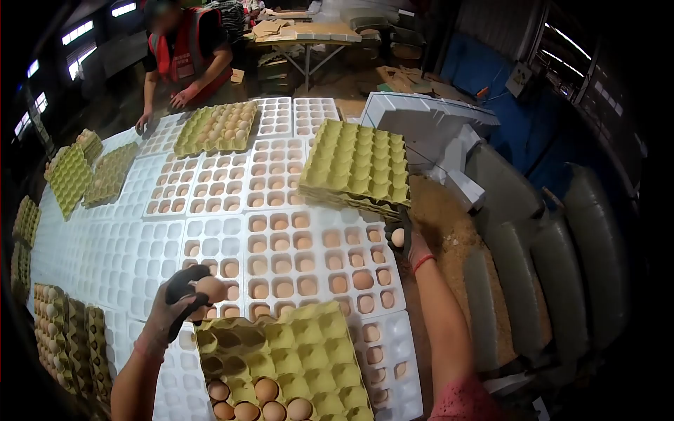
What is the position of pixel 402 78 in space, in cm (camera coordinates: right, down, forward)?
(100.1, -173.6, 240.1)

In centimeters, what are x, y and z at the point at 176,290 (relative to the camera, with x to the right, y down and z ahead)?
(-21.5, 11.8, 23.5)

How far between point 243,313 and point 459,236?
54.74 inches

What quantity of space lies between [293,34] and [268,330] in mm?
2682

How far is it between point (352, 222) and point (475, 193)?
117.1 cm

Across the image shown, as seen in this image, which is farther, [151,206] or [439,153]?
[439,153]

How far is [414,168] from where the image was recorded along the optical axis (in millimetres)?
1660

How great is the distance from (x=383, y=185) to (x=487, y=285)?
3.191 feet

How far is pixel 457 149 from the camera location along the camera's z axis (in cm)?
141.3

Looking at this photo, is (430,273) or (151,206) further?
(151,206)

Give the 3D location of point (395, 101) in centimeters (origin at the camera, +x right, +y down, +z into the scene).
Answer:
(37.4, -58.2, 104.1)

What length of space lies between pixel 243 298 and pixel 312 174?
0.339m

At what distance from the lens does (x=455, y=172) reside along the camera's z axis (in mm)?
1345

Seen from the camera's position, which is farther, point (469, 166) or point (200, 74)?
point (469, 166)

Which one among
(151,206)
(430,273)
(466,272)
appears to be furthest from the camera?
(466,272)

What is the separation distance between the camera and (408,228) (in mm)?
450

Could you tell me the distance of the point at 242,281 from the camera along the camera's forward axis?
0.439 metres

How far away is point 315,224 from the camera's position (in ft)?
1.765

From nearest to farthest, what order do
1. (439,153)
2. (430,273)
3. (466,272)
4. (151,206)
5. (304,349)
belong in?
(304,349) < (430,273) < (151,206) < (466,272) < (439,153)

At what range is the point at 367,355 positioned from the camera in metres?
0.378

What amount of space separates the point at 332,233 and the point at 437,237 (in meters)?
1.023

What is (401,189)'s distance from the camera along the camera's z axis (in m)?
0.515

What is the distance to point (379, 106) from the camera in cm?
103.1
